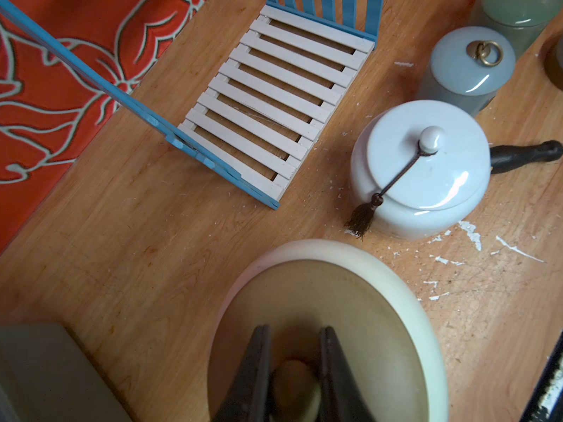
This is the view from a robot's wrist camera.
Q: If you measured straight from pixel (101, 182) to pixel (142, 371) with a ruler, what would you get?
A: 0.292 m
Q: If you measured straight from pixel (55, 370) to pixel (523, 353) with a ruler, what would you get?
A: 0.527 m
Q: If you measured straight from pixel (346, 113) to pixel (416, 306) with a ruler, what would you get?
A: 0.298 m
Q: Where along the depth axis is pixel (523, 353), counting from the camera?
A: 0.239 m
Q: farther from camera: pixel (101, 182) or pixel (142, 371)?
A: Pixel (101, 182)
Q: If I'm looking through this camera, how far away is pixel (346, 113)?
A: 0.347 m
Q: Of the two, pixel (416, 306) and pixel (542, 125), which is closest to the camera?
A: Pixel (416, 306)
Q: How far does the camera sit from pixel (55, 370)?
A: 0.301 m
